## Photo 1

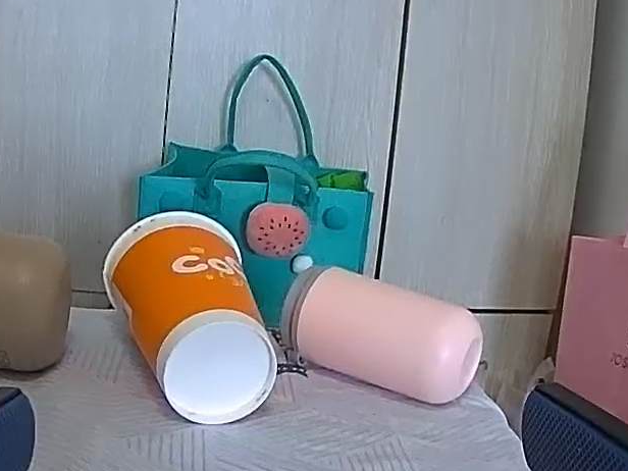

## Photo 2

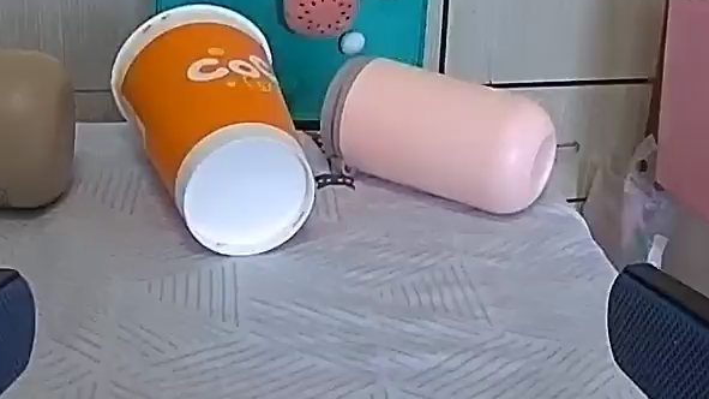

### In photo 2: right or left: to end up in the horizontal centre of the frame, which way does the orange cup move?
right

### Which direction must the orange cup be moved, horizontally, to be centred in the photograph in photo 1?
right

